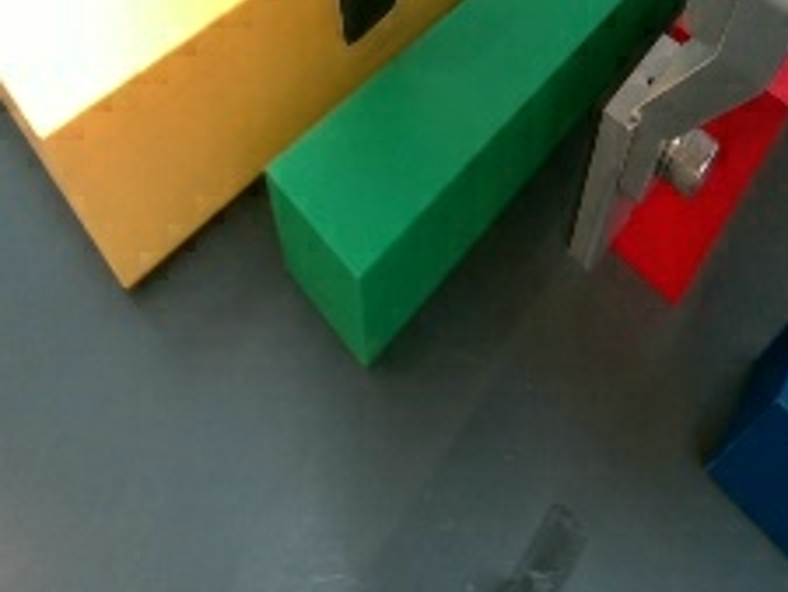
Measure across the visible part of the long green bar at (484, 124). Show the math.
Actual span ≈ 5.4 cm
Endpoints: (405, 55), (534, 168)
Apparent span = √((534 - 405)² + (168 - 55)²) = 171 px
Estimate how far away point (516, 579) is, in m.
0.091
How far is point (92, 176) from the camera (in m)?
0.137
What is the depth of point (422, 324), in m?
0.167
